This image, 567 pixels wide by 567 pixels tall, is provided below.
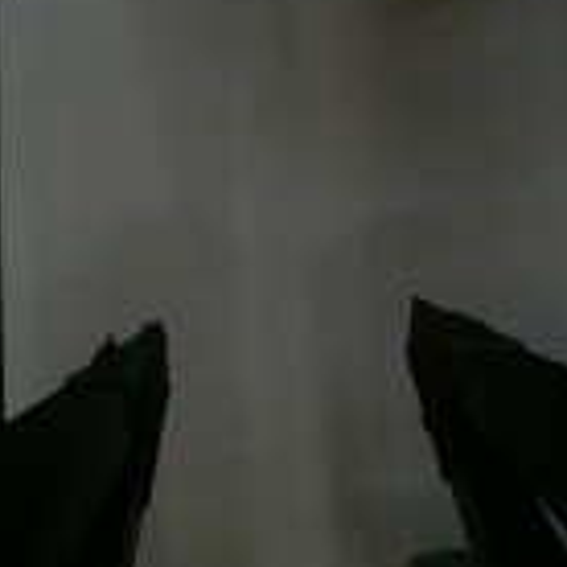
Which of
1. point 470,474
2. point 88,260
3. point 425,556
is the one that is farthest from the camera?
point 88,260

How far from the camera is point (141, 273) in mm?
231

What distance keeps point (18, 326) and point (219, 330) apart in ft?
0.258

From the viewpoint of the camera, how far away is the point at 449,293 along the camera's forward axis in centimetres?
21.1

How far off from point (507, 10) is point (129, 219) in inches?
5.61

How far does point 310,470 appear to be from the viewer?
213mm

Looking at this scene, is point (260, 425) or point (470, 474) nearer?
point (470, 474)

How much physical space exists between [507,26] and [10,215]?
188 mm

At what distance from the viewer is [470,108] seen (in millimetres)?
216

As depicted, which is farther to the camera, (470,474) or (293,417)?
(293,417)

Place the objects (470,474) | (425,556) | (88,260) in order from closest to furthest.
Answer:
(470,474)
(425,556)
(88,260)

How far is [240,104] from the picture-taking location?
0.232 meters

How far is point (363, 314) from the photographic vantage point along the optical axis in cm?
21.5

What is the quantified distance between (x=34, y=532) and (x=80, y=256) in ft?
0.562

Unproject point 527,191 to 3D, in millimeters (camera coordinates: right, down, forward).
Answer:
(79, -22, 210)

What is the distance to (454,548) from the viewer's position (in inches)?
7.94

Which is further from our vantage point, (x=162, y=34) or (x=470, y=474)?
(x=162, y=34)

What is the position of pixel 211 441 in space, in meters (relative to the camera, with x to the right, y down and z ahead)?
(-0.025, 0.040, 0.220)

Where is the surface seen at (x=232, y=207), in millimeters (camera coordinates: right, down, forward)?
(-18, -20, 228)

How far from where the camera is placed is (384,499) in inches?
8.17

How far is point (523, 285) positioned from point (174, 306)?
0.383ft

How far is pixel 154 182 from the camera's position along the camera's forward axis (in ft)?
0.770

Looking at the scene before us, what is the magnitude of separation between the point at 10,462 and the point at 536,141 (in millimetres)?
180
